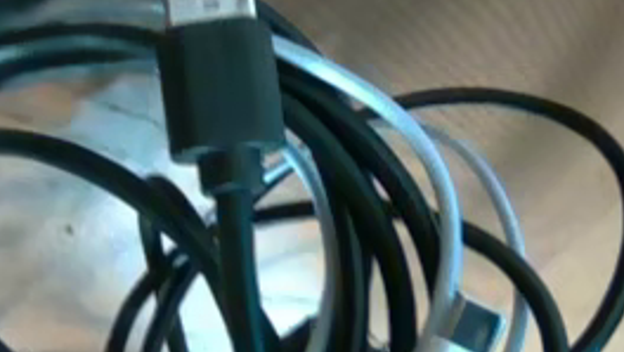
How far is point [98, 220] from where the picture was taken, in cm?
Roughly 19.0 cm
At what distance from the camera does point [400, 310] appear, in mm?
Roughly 142 mm
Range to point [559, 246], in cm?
Roughly 86.8 cm
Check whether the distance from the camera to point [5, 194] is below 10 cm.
No
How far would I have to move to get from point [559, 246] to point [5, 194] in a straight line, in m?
Roughly 0.788 m
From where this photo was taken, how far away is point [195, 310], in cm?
Roughly 28.4 cm
